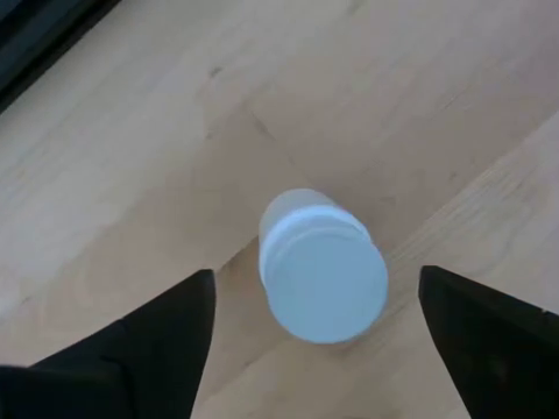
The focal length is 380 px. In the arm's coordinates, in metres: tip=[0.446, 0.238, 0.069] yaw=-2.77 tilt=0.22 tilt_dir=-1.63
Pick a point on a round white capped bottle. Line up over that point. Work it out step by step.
Round white capped bottle: pixel (320, 270)
Spot straight below the gripper: (313, 275)
Offset right in the picture ≈ 0.003 m
Offset up in the picture ≈ 0.001 m
Picture right, in the arm's axes = (cos(yaw), sin(yaw)) = (cos(-2.77), sin(-2.77)) = (-0.932, -0.363)
Picture up, in the arm's axes = (-sin(yaw), cos(yaw)) = (0.363, -0.932)
Move = offset right × picture right + offset up × picture up = 0.003 × (-0.932, -0.363) + 0.001 × (0.363, -0.932) = (-0.002, -0.002) m
New position = tip + move = (0.446, 0.238) + (-0.002, -0.002) = (0.444, 0.236) m
Distance to move = √((-0.002)² + (-0.002)²) = 0.003 m
Lined up before the move (within 0.02 m)? 0.003 < 0.02, so yes
